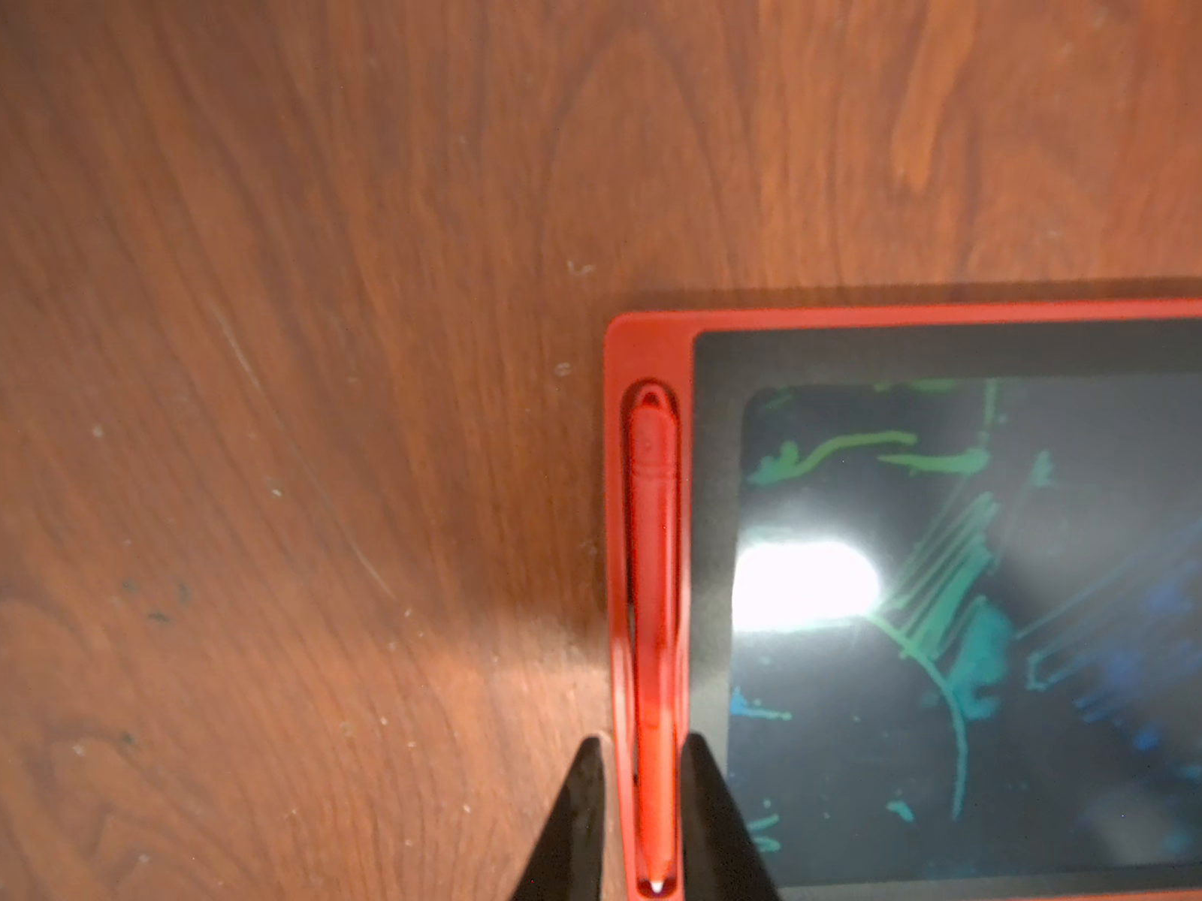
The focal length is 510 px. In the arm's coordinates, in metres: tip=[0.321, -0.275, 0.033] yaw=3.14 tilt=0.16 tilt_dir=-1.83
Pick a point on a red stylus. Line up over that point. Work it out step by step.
Red stylus: at (654, 624)
Spot straight below the gripper: (646, 720)
Offset right in the picture ~ 0.002 m
Offset up in the picture ~ 0.020 m
Picture right, in the arm's axes = (cos(yaw), sin(yaw)) = (cos(3.14), sin(3.14)) = (-1.000, 0.002)
Picture up, in the arm's axes = (-sin(yaw), cos(yaw)) = (-0.002, -1.000)
Move = offset right * picture right + offset up * picture up = 0.002 * (-1.000, 0.002) + 0.020 * (-0.002, -1.000) = (-0.002, -0.020) m
Goal = tip + move = (0.321, -0.275) + (-0.002, -0.020) = (0.319, -0.295) m
Distance to move = sqrt((-0.002)**2 + (-0.020)**2) = 0.02010 m
Already lined up (within 0.02 m)? 0.02010 >= 0.02, so no
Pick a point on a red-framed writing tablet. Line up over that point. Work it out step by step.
Red-framed writing tablet: at (712, 545)
Spot straight below the gripper: (646, 720)
Offset right in the picture ~ 0.013 m
Offset up in the picture ~ 0.033 m
Picture right, in the arm's axes = (cos(yaw), sin(yaw)) = (cos(3.14), sin(3.14)) = (-1.000, 0.002)
Picture up, in the arm's axes = (-sin(yaw), cos(yaw)) = (-0.002, -1.000)
Move = offset right * picture right + offset up * picture up = 0.013 * (-1.000, 0.002) + 0.033 * (-0.002, -1.000) = (-0.013, -0.033) m
Goal = tip + move = (0.321, -0.275) + (-0.013, -0.033) = (0.308, -0.308) m
Distance to move = sqrt((-0.013)**2 + (-0.033)**2) = 0.035 m
Already lined up (within 0.02 m)? 0.035 >= 0.02, so no
